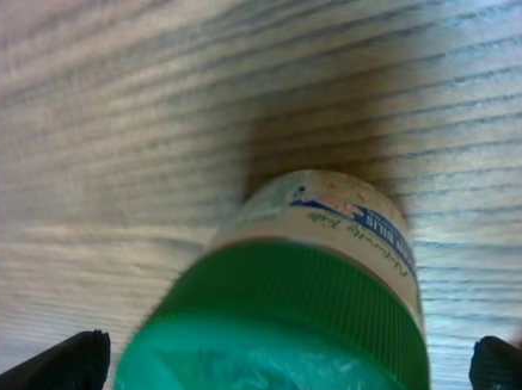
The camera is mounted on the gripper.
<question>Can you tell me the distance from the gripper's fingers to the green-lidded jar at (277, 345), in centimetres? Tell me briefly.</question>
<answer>roughly 2.9 cm</answer>
